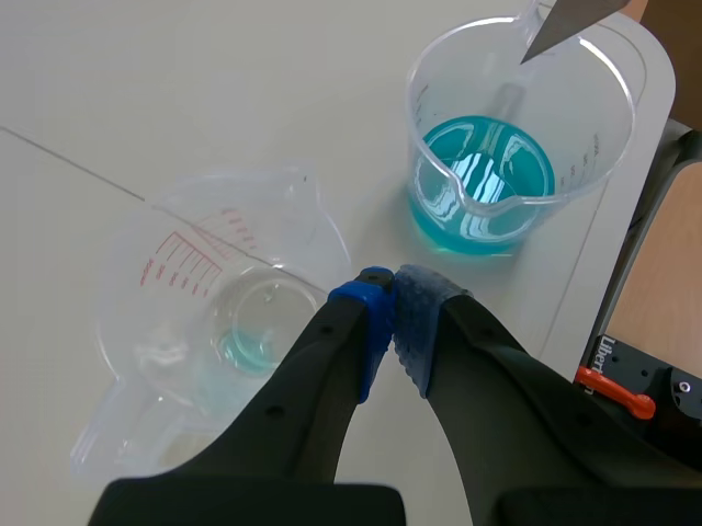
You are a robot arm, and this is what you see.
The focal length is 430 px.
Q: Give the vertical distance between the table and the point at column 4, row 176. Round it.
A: 0 centimetres
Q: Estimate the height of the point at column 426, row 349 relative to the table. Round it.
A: 12 centimetres
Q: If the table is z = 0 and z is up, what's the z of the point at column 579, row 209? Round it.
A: 0 centimetres
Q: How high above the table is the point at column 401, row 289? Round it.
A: 11 centimetres
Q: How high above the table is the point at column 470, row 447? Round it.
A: 14 centimetres
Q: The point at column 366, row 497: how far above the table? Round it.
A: 18 centimetres
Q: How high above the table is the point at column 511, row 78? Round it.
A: 6 centimetres
